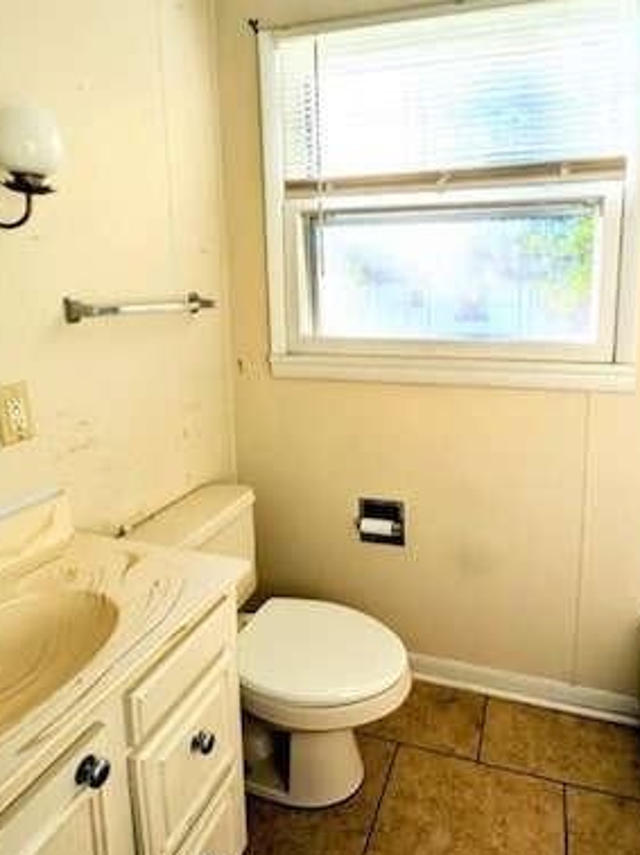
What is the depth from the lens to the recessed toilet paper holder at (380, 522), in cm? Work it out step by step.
Edges: (355, 522), (405, 522)
Real size across the line of sight ≈ 16.4 cm
Size in pixels = 405 - 355 = 50 px
Focal length ≈ 550 px
Depth = focal length × real size / size in pixels = 550 × 16.4 / 50 = 180.4 cm
